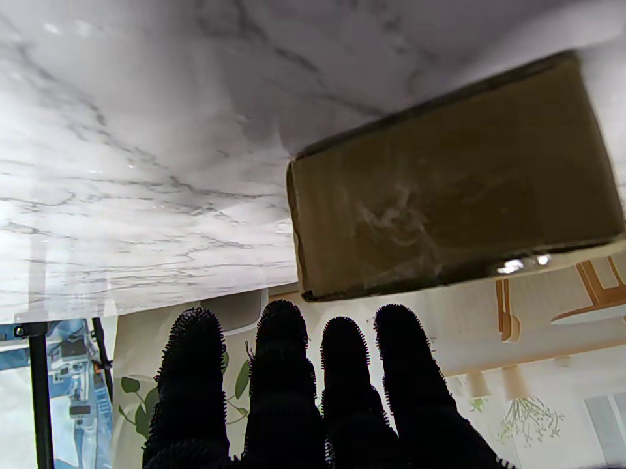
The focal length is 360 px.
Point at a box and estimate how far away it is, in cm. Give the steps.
Location: (464, 186)
Edges: (419, 105), (471, 279)
Apparent size = sqrt((471 - 419)^2 + (279 - 105)^2) = 182 px
Physical size ≈ 4.8 cm
Depth = focal length * physical size / apparent size = 360 * 4.8 / 182 = 9.5 cm
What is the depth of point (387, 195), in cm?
10.0
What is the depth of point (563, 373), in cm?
57.9
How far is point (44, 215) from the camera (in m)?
0.126
